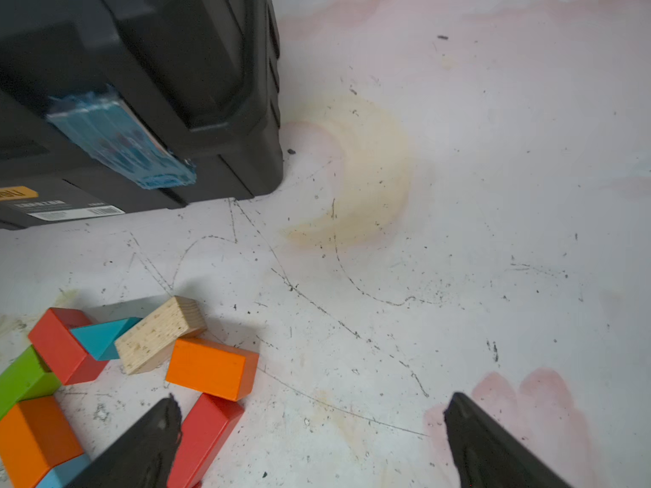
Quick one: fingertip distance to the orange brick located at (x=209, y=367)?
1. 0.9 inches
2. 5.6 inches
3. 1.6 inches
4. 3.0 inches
2
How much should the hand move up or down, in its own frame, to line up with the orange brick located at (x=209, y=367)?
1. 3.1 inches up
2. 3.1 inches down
2
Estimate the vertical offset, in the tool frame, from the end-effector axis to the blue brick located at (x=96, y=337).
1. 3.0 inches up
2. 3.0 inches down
2
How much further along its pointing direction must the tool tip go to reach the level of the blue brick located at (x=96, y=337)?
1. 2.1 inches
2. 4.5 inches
2
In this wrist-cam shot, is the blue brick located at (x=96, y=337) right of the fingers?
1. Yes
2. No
2
